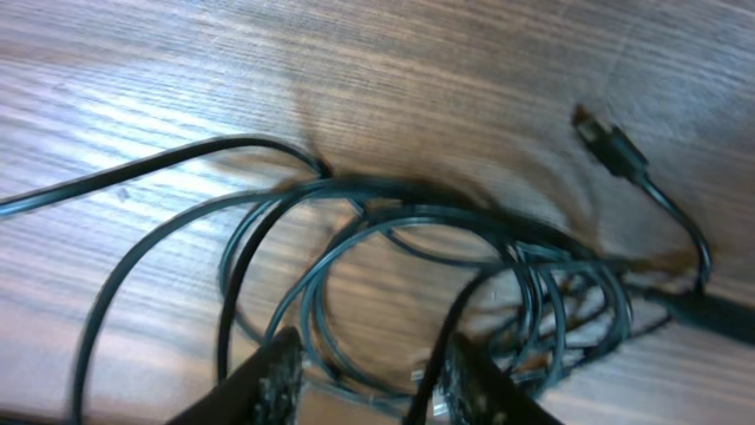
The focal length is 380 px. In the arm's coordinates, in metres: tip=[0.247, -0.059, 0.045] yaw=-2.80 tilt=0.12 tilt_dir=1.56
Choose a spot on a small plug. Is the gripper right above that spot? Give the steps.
Small plug: at (609, 145)
Where the gripper would land: (382, 228)
Gap right in the image ≈ 0.072 m
Gap up in the image ≈ 0.034 m
Image right, in the arm's axes = (cos(yaw), sin(yaw)) = (cos(-2.80), sin(-2.80)) = (-0.942, -0.335)
Image up, in the arm's axes = (-sin(yaw), cos(yaw)) = (0.335, -0.942)
Move = gap right × image right + gap up × image up = 0.072 × (-0.942, -0.335) + 0.034 × (0.335, -0.942) = (-0.056, -0.056) m
Target = tip + move = (0.247, -0.059) + (-0.056, -0.056) = (0.191, -0.115) m
Distance to move = √((-0.056)² + (-0.056)²) = 0.079 m
Lined up (within 0.02 m)? 0.079 ≥ 0.02, so no
